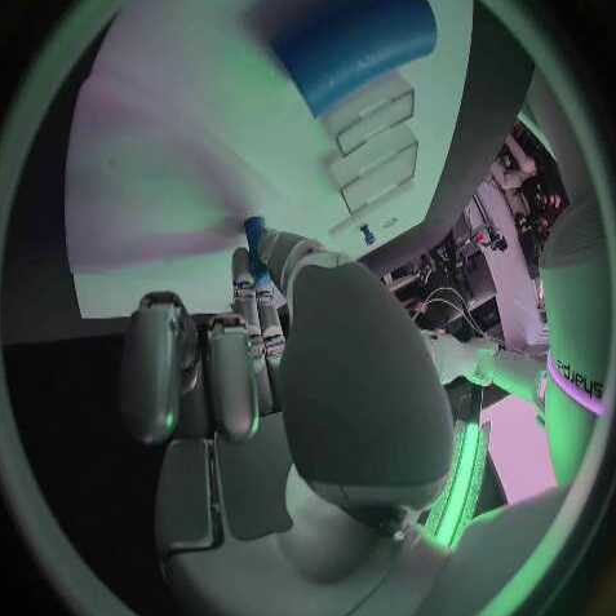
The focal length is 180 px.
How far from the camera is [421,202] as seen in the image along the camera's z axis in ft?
0.70

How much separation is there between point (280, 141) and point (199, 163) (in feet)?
0.16

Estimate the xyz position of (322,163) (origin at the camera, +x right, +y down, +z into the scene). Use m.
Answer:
(0.011, -0.084, 0.110)

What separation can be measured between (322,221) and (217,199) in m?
0.11

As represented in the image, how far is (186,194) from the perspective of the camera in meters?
0.08

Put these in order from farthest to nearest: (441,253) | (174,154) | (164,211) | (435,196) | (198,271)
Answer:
(441,253) → (435,196) → (198,271) → (164,211) → (174,154)

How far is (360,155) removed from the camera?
3.81 inches

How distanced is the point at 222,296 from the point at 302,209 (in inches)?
6.24

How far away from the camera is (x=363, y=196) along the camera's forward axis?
132mm

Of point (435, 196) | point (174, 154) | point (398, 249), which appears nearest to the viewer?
point (174, 154)

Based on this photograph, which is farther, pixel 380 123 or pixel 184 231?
pixel 184 231

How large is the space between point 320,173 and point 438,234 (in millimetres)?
518

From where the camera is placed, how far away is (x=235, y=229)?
0.432 ft

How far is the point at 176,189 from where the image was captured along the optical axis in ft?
0.25

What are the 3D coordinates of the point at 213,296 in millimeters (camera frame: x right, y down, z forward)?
(-132, -13, 223)

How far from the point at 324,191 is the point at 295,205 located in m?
0.03

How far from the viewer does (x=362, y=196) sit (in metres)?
0.13

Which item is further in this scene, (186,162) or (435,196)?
(435,196)

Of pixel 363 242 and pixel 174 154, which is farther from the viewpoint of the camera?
pixel 363 242

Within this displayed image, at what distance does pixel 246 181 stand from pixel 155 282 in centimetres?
11.9

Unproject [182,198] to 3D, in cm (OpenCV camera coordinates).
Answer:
(-7.7, -5.4, 8.2)

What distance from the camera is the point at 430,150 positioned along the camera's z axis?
0.399 feet

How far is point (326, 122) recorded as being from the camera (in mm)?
82
